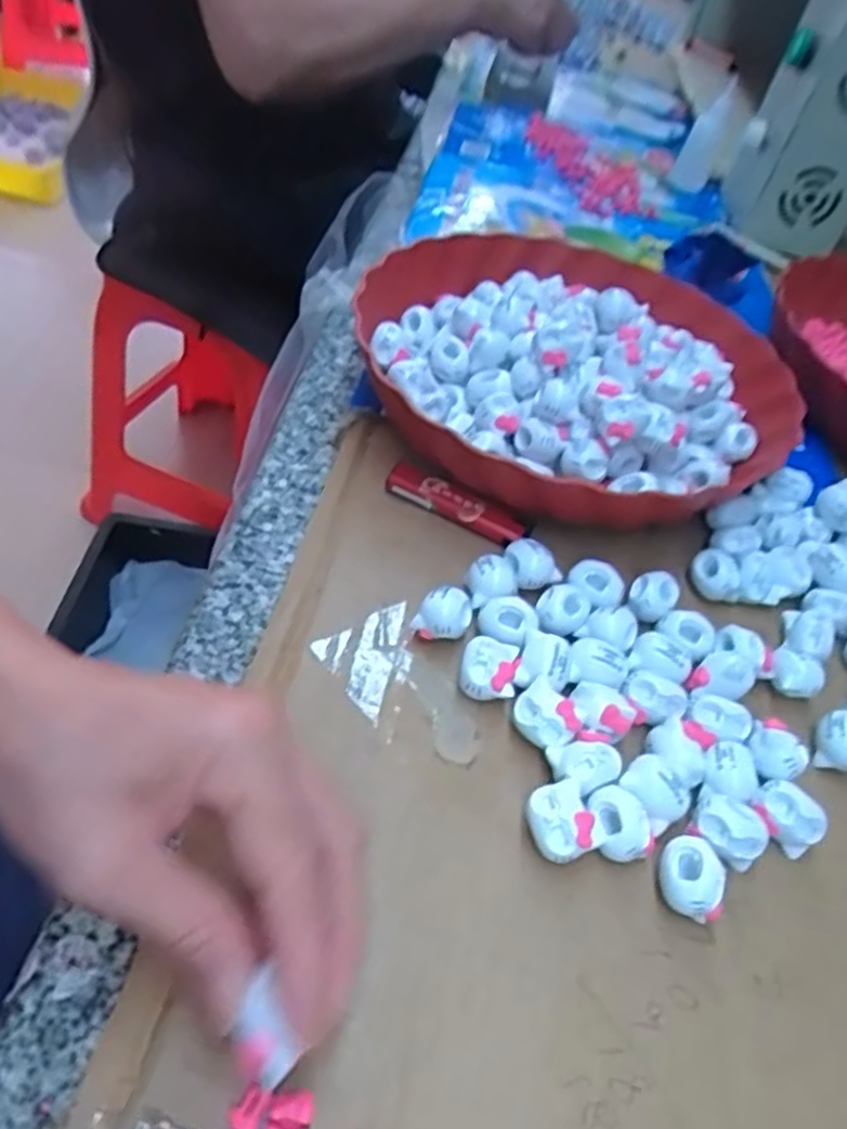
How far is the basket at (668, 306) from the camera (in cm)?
43.7
